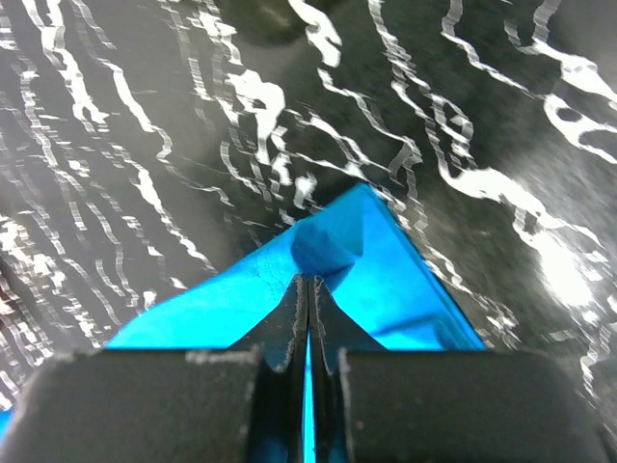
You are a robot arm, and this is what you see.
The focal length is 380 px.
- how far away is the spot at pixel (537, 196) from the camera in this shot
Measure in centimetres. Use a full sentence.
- From where the picture was taken, the spot at pixel (537, 196) is about 18.9 centimetres away.
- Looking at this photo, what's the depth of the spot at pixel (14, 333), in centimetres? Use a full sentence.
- From the viewpoint of this photo, the spot at pixel (14, 333) is 45.8 centimetres away.
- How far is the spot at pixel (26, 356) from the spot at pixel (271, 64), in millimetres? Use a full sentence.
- A string stretched from the spot at pixel (26, 356) to the spot at pixel (271, 64) would measure 479 millimetres.
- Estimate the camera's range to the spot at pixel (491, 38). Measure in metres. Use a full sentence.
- Along the camera's viewing axis, the spot at pixel (491, 38) is 0.178 metres out.
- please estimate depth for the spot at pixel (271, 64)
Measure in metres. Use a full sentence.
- Relative to the camera, the spot at pixel (271, 64) sits at a depth of 0.225 metres.
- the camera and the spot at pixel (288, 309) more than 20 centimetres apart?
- nope
